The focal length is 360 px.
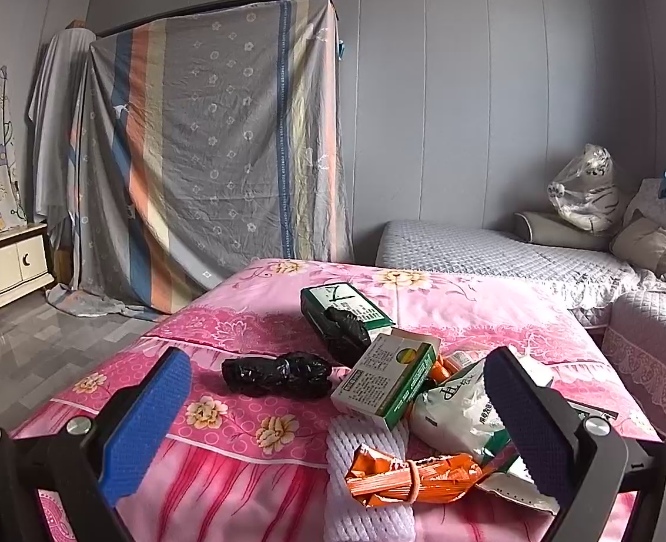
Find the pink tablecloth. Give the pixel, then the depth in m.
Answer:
(234, 505), 0.242 m

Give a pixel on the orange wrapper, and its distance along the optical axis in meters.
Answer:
(410, 476), 0.222 meters

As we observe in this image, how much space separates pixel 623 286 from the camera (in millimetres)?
1095

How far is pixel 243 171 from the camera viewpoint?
5.317ft

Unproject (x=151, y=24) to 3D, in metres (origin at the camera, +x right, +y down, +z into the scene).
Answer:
(-1.000, -1.312, 1.441)

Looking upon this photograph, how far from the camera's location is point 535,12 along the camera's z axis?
157.2 cm

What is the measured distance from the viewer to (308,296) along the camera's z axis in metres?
0.56

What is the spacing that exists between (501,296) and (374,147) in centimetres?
154.8

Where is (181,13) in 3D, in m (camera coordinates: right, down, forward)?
(-0.820, -1.349, 1.437)

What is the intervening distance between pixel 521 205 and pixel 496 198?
0.578 ft

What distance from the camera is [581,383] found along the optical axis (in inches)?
14.85

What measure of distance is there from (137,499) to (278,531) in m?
0.12

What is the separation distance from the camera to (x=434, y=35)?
5.716ft

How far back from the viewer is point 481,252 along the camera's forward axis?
4.910 ft

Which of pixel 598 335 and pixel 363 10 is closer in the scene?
pixel 598 335

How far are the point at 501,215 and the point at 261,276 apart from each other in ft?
5.74

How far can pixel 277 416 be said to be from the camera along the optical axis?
0.36m

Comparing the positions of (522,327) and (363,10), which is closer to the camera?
(522,327)

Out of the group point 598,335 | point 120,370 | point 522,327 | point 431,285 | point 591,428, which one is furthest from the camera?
point 598,335
